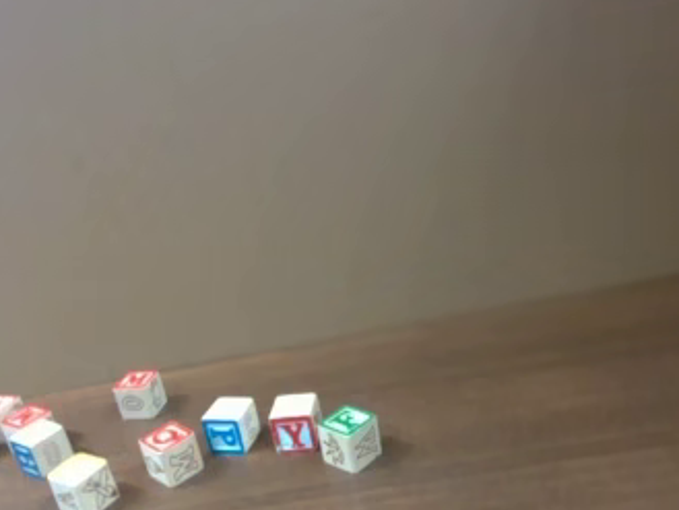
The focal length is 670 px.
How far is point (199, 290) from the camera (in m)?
0.607
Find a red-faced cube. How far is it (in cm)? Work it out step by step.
Pixel: (296, 411)
Edges: (295, 395), (295, 451)
Size in the image = 451 − 395 = 56 px
True size ≈ 3.9 cm
Depth = focal length × true size / size in the image = 670 × 3.9 / 56 = 46.7 cm
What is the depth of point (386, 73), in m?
0.542
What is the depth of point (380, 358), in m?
0.581
